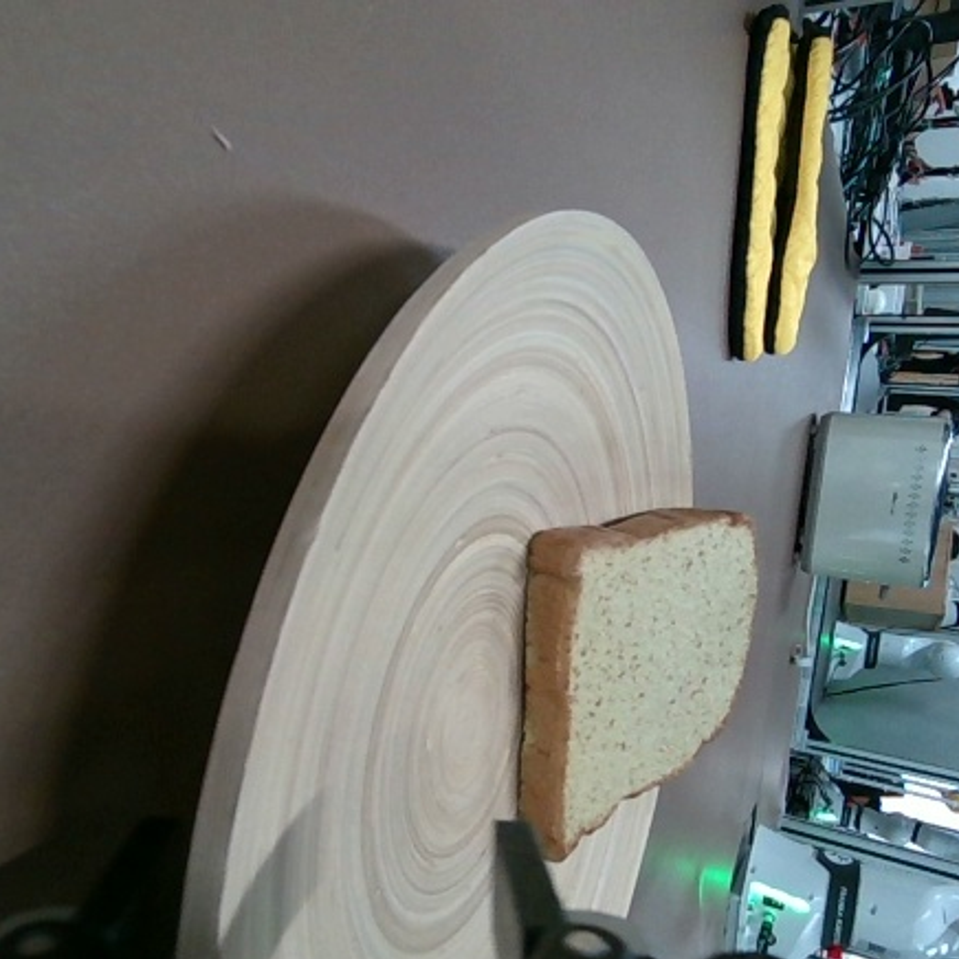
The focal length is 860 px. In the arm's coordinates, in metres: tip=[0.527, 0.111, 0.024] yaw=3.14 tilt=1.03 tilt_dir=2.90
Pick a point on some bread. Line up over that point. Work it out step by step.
Bread: pixel (641, 603)
Where the gripper would land: (299, 844)
Offset right in the picture ≈ 0.176 m
Offset up in the picture ≈ -0.006 m, after correcting for the viewing angle (in raw pixels, the point is above the landing spot)
Picture right, in the arm's axes = (cos(yaw), sin(yaw)) = (cos(3.14), sin(3.14)) = (-1.000, 0.002)
Picture up, in the arm's axes = (-sin(yaw), cos(yaw)) = (-0.002, -1.000)
Move = offset right × picture right + offset up × picture up = 0.176 × (-1.000, 0.002) + (-0.006) × (-0.002, -1.000) = (-0.176, 0.006) m
Target = tip + move = (0.527, 0.111) + (-0.176, 0.006) = (0.351, 0.117) m
Length of the move = √((-0.176)² + 0.006²) = 0.176 m
Lined up already (within 0.02 m)? 0.176 ≥ 0.02, so no
